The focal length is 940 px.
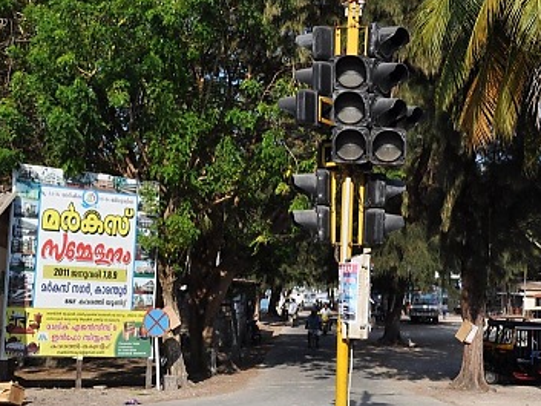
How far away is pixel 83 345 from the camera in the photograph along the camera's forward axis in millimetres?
21714

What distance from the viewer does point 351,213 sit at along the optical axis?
35.9 feet

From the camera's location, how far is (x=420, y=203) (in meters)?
25.5

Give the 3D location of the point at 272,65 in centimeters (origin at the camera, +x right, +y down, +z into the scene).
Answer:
(5, -360, 2463)

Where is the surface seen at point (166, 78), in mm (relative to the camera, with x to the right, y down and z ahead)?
(-2327, -2796, 21439)

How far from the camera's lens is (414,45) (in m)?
19.7

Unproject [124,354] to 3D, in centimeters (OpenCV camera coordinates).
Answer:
(-331, 347, 2212)

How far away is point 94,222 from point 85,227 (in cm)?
23

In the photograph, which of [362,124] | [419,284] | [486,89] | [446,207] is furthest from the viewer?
[419,284]

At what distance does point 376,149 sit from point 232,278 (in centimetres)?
1735

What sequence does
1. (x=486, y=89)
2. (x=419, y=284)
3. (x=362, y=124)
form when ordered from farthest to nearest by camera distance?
(x=419, y=284), (x=486, y=89), (x=362, y=124)

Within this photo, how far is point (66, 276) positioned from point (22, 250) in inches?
43.9

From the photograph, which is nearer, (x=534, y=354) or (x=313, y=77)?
(x=313, y=77)

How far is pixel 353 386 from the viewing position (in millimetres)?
23433

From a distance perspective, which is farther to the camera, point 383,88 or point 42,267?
point 42,267

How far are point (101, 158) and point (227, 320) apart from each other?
10.9 meters

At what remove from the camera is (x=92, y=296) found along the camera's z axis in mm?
21836

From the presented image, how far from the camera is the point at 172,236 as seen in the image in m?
22.0

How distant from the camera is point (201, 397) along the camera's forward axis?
21.4 meters

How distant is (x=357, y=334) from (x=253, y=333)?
3149cm

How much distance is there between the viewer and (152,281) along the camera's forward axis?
22.5m

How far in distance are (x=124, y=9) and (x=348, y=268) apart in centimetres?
1173

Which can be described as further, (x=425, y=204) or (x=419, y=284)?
(x=419, y=284)
